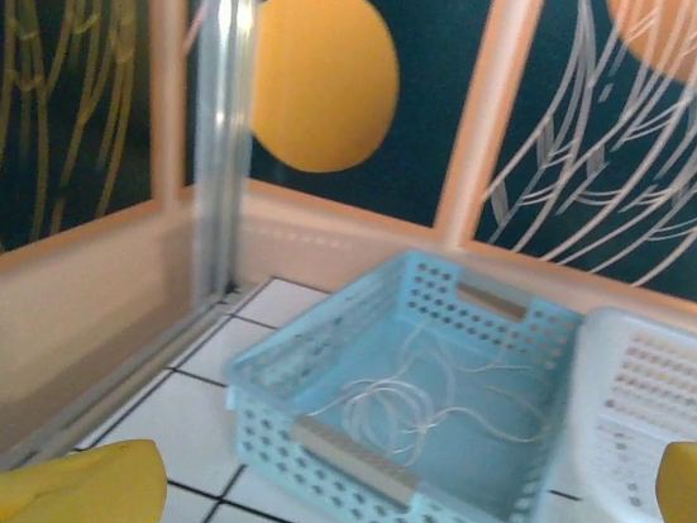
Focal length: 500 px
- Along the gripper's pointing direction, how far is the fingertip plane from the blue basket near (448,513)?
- 11.9 cm along the approach axis.
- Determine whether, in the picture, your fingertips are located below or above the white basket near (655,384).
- In the picture, the fingertips are below the white basket near (655,384).
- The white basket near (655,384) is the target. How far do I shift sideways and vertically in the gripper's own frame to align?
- Go 23.5 cm right and 21.9 cm down.
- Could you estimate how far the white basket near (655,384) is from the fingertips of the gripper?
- 44.7 cm.
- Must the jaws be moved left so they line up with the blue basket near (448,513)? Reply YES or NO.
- NO
